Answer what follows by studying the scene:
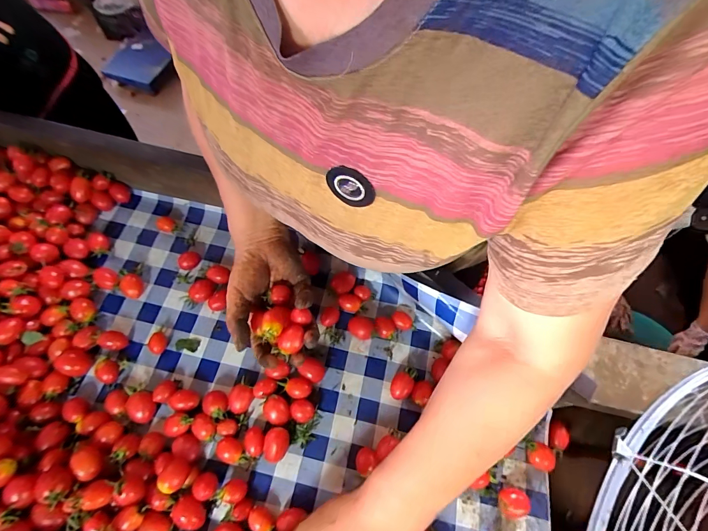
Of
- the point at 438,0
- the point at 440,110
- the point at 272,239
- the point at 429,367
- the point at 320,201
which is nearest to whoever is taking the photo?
the point at 438,0

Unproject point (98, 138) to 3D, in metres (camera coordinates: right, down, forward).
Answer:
(-0.327, -0.163, 0.466)

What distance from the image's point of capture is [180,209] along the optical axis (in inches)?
20.31

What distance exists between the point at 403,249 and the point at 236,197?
8.65 inches

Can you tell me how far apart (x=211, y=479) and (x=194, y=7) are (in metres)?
0.404

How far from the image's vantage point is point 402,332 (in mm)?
464

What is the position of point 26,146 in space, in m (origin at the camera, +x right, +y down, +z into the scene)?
(-0.427, -0.155, 0.475)

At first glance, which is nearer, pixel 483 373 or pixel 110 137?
pixel 483 373

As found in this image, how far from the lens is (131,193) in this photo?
0.519 meters

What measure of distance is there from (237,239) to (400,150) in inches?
9.68

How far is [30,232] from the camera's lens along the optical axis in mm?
458

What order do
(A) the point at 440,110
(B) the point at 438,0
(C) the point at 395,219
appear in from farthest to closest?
(C) the point at 395,219, (A) the point at 440,110, (B) the point at 438,0

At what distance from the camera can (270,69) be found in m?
0.233

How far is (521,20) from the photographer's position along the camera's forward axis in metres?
0.144

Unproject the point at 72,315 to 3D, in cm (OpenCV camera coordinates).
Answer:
(-33.6, 6.0, 43.5)

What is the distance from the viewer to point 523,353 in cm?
25.9

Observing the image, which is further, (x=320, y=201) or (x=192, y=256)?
(x=192, y=256)

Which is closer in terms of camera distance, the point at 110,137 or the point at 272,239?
the point at 272,239

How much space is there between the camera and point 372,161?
0.228m

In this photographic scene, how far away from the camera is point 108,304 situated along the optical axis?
1.515ft

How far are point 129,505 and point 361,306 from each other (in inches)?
12.07

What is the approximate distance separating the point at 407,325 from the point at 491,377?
18.5cm

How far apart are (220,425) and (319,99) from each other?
344 mm
